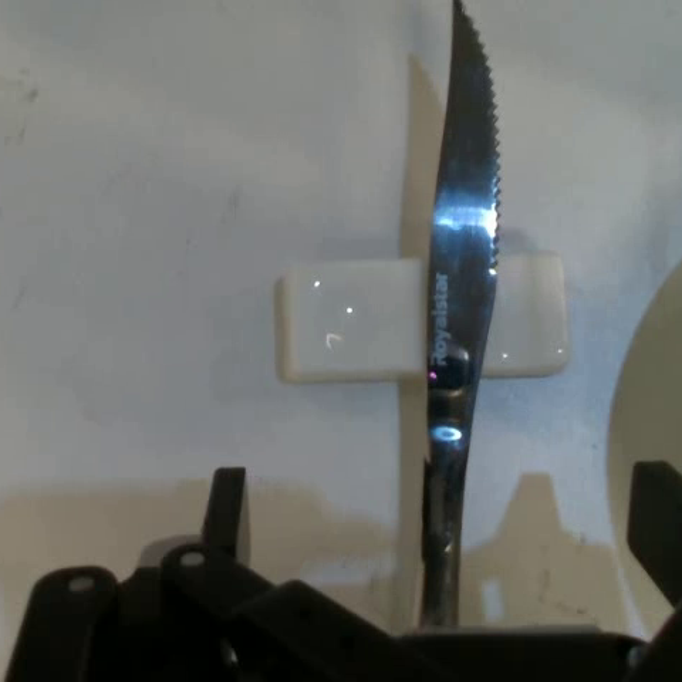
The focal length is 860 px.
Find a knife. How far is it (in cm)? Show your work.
Location: (461, 242)
Edge pixels: (428, 313), (492, 315)
Apparent size = √((492 − 428)² + (315 − 313)²) = 64 px
Physical size ≈ 1.6 cm
Distance = focal length × physical size ÷ apparent size = 860 × 1.6 ÷ 64 = 21.5 cm
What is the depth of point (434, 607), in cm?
22.3
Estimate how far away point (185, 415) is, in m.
0.241
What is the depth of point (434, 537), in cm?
22.5
